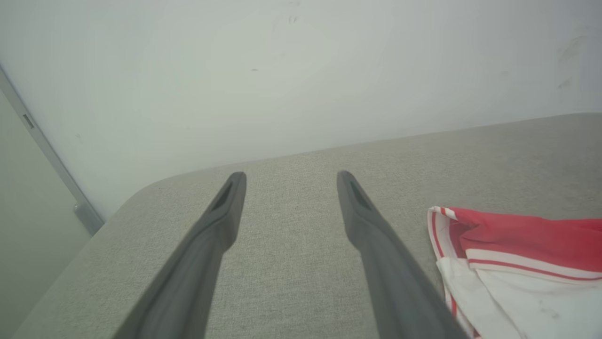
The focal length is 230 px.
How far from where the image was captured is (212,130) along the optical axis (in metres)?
0.621

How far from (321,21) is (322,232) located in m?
0.468

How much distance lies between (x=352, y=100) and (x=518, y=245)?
0.471 meters

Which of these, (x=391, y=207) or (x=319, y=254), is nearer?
(x=319, y=254)

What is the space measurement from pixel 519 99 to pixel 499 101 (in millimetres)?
63

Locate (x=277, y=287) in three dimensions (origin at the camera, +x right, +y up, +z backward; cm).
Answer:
(-2.3, -12.5, -22.5)

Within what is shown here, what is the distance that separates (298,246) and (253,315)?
82 mm

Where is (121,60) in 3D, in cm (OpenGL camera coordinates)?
(-42.5, 23.6, -52.7)

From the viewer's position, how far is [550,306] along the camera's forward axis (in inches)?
6.46

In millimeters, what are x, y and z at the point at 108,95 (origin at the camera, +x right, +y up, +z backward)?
(-484, 164, -563)

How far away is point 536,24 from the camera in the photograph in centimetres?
54.4

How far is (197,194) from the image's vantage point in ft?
1.311

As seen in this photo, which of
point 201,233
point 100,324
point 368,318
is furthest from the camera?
point 100,324

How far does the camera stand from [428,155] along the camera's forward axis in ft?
1.286

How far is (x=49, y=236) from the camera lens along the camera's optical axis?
0.586 m

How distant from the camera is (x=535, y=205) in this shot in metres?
0.260

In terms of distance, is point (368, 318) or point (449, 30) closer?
point (368, 318)

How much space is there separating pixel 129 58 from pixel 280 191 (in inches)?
19.67

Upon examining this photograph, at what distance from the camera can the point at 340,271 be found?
9.04 inches

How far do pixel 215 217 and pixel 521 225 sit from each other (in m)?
0.261

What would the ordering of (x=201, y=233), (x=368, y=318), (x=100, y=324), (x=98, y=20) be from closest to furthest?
(x=201, y=233) < (x=368, y=318) < (x=100, y=324) < (x=98, y=20)

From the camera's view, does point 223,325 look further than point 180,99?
No

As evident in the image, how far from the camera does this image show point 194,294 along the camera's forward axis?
6.1cm
